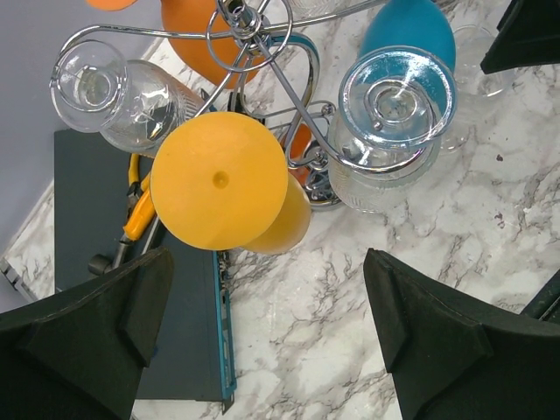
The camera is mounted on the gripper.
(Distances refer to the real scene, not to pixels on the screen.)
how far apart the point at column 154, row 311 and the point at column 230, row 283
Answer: 406 millimeters
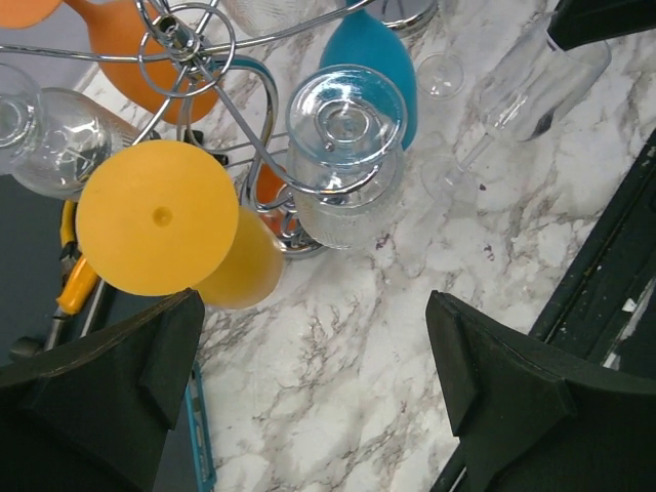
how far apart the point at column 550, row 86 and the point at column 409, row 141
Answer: 118 millimeters
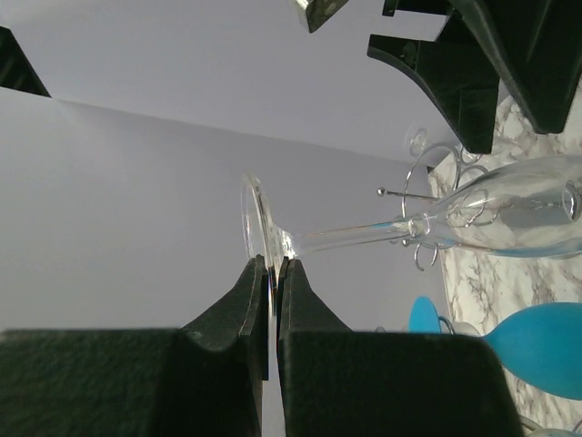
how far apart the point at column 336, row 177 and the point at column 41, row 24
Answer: 666 millimeters
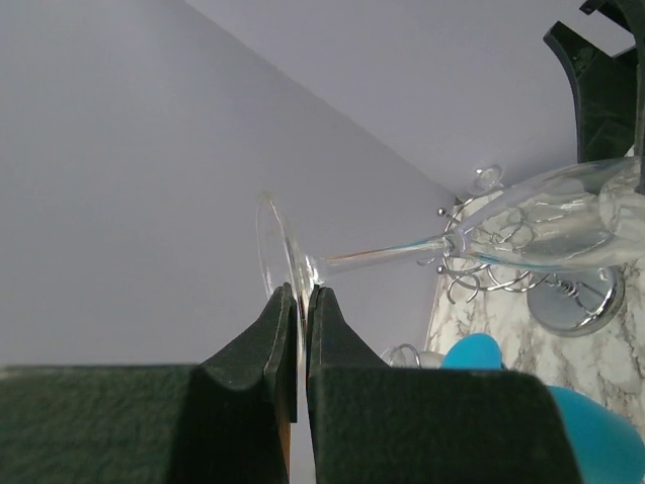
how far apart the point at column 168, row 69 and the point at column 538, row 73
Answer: 640 millimeters
